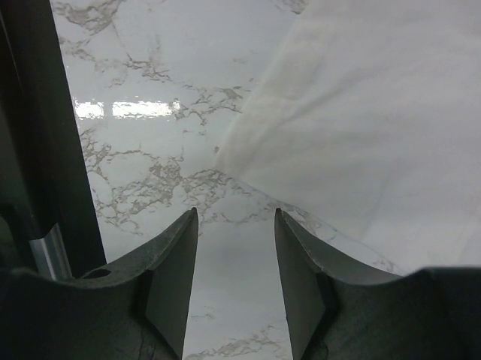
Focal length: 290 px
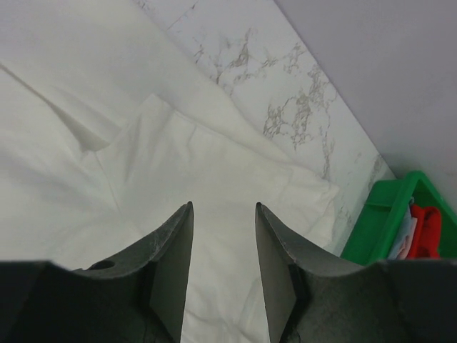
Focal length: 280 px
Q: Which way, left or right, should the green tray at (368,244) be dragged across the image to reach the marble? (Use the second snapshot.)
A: left
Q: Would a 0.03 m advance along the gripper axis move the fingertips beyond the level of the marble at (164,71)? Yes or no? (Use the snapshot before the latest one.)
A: no
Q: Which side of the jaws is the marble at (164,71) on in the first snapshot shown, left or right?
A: left
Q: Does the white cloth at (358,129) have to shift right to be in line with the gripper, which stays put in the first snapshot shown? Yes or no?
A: no
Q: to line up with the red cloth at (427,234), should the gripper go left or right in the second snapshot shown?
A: right
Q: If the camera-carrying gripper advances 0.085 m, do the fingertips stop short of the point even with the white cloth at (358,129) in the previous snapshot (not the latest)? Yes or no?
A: no
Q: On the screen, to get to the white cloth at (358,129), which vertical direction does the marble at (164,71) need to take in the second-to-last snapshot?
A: down
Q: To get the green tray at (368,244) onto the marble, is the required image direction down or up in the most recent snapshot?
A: up
